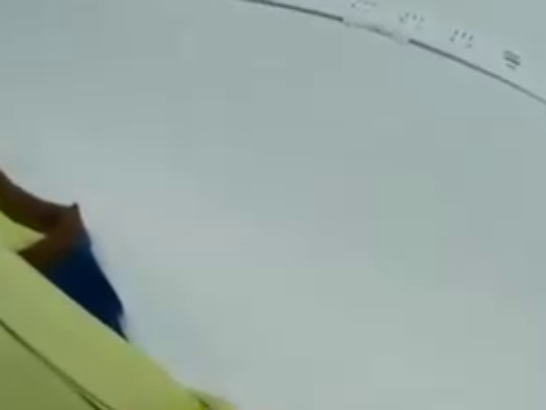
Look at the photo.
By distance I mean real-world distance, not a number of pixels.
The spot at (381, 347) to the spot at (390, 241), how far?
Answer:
48 millimeters
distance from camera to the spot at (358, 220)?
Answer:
176 millimeters
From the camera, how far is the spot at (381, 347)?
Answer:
142 millimeters
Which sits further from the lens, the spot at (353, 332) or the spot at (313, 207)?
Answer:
The spot at (313, 207)
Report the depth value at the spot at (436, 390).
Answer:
130 millimeters
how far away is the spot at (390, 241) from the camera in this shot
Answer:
169 millimeters
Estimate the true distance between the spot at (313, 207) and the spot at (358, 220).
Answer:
21 millimeters
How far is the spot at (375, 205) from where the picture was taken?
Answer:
180 millimeters
